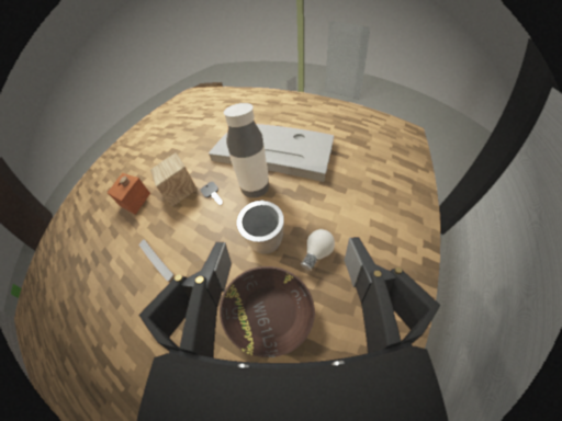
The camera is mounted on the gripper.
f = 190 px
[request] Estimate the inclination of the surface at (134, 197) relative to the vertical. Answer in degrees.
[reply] 0°
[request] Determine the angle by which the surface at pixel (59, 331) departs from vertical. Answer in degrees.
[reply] 90°
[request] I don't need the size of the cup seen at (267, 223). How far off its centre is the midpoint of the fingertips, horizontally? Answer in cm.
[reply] 5.2 cm
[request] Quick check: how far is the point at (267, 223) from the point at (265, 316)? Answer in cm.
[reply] 10.6 cm
